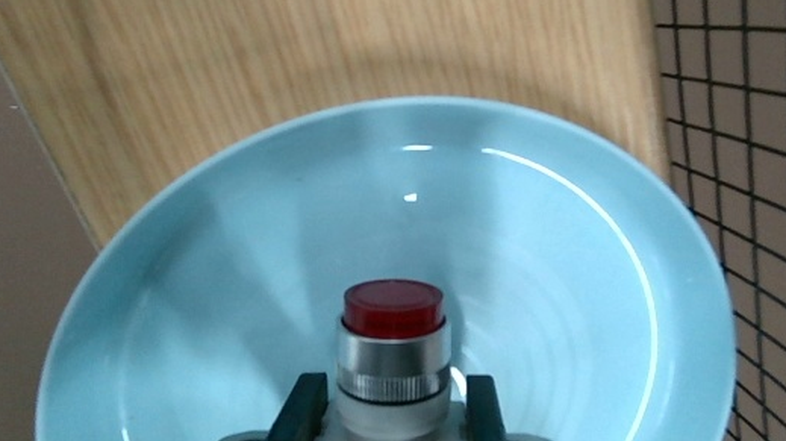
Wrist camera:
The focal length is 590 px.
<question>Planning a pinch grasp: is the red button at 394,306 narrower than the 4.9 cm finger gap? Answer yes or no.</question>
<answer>Yes</answer>
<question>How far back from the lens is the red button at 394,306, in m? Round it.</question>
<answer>Approximately 0.13 m</answer>
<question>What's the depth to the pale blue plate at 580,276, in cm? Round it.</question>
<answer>Approximately 16 cm</answer>
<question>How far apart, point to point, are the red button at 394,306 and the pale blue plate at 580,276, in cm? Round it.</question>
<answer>Approximately 6 cm</answer>
